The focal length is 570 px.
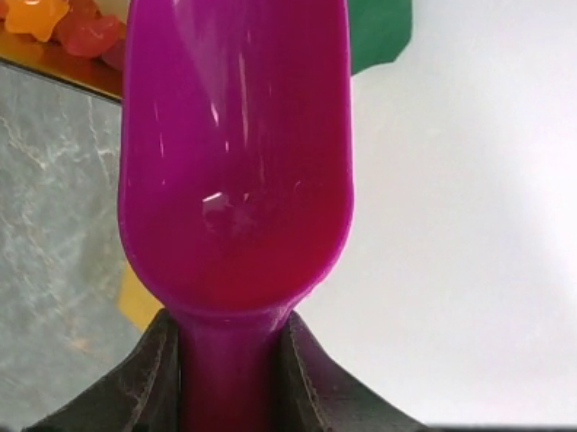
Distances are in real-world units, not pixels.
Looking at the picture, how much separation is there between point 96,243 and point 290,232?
331mm

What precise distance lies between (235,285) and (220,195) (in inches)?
0.70

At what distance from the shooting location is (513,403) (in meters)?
0.656

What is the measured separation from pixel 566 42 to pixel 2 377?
53.1 centimetres

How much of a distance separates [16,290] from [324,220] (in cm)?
31.7

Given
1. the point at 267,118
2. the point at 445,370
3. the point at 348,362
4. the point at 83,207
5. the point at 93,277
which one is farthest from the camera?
the point at 348,362

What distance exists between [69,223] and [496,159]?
40.7 centimetres

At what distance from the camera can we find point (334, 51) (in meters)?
0.117

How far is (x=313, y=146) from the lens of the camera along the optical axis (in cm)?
11.4

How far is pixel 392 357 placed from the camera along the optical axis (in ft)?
2.407

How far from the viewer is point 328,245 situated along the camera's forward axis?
0.367 ft

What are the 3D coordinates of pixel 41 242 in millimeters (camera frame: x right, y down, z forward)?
(-161, 17, 358)

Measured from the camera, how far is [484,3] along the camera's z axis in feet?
1.738

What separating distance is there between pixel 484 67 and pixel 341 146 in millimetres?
483

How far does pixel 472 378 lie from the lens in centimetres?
67.6

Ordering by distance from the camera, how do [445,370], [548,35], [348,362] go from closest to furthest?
[548,35]
[445,370]
[348,362]

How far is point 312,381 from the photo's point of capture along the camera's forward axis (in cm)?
9.3

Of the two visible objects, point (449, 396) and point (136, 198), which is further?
point (449, 396)

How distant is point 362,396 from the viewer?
86mm

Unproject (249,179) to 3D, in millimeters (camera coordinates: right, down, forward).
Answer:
(-8, -7, 112)

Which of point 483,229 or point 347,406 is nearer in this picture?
point 347,406

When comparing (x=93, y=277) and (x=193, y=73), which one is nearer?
(x=193, y=73)

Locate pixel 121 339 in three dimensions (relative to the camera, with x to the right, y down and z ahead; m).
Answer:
(-0.160, 0.119, 0.532)
